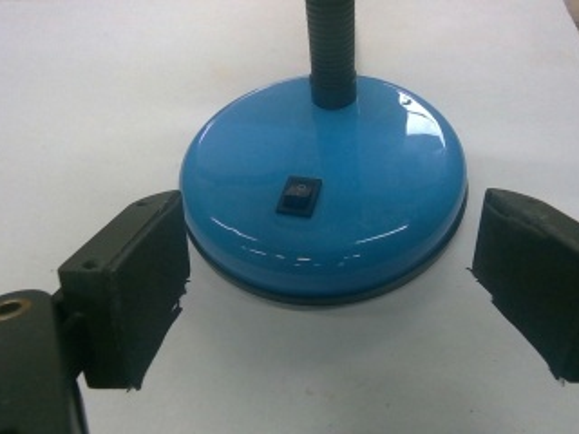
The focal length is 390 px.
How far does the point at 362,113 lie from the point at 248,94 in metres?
0.066

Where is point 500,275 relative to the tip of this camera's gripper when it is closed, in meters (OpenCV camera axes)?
(0.037, 0.007, -0.021)

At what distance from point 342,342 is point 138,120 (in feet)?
0.654

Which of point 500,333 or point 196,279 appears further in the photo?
point 196,279

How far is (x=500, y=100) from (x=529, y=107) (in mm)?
17

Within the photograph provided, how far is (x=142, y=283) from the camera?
7.8cm

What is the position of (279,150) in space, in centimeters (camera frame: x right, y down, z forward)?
(-0.5, -3.2, 19.0)

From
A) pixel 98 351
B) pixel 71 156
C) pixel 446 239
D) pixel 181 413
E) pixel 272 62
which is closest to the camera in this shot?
pixel 98 351

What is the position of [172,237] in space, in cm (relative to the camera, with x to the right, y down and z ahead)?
(-2.7, 0.5, 9.3)

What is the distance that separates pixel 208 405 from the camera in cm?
14.6

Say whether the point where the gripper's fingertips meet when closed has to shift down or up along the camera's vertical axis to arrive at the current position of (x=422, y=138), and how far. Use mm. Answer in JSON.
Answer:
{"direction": "up", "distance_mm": 44}

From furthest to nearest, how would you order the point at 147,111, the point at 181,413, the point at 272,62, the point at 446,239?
the point at 272,62 → the point at 147,111 → the point at 446,239 → the point at 181,413

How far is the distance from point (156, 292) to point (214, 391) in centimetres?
8.1

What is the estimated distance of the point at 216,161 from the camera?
0.191 metres

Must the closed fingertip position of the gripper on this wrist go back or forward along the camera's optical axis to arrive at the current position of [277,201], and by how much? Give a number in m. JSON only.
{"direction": "forward", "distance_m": 0.058}

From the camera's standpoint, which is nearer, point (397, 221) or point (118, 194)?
point (397, 221)

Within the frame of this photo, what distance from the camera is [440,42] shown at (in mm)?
285

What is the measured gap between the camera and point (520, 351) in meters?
0.145

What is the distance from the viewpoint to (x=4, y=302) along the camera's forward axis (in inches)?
2.65

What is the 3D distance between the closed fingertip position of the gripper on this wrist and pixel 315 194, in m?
0.059

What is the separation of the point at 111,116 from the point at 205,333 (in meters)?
0.180

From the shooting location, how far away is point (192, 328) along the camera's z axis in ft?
0.545

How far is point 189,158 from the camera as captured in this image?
19.7cm

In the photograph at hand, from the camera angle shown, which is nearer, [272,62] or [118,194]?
[118,194]

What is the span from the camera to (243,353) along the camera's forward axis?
6.17 inches

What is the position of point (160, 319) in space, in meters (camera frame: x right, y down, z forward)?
(-0.028, 0.022, 0.085)

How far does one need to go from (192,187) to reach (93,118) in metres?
0.135
